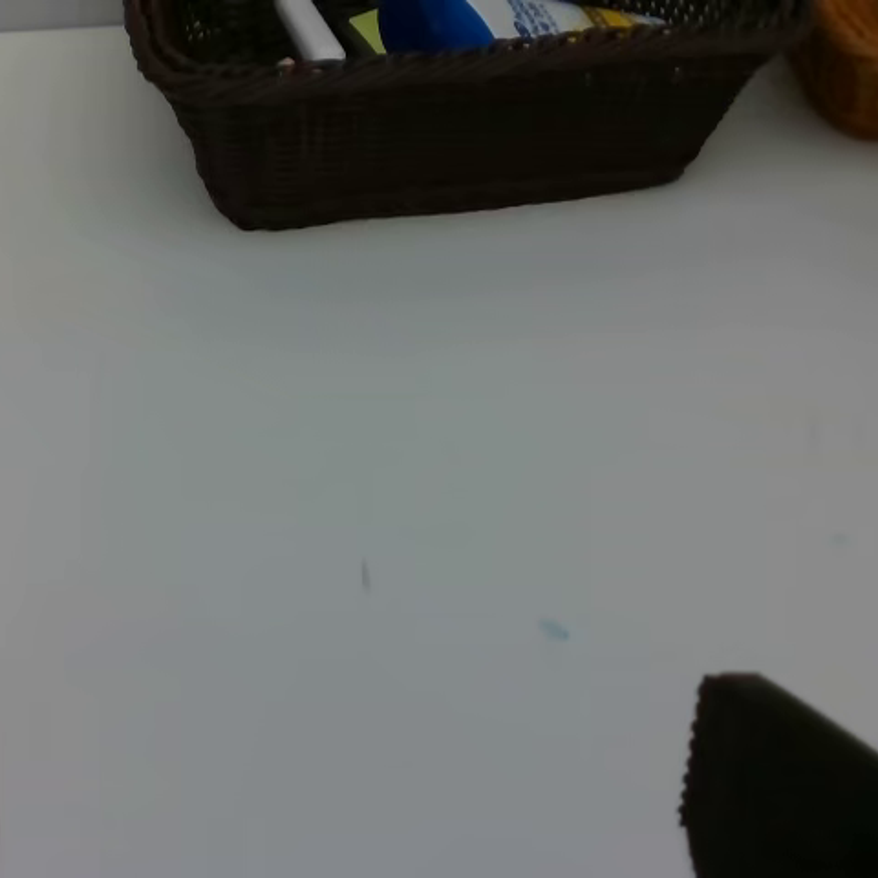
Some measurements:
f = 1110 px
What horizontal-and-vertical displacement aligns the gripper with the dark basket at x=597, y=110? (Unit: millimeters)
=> 130 mm right, 17 mm up.
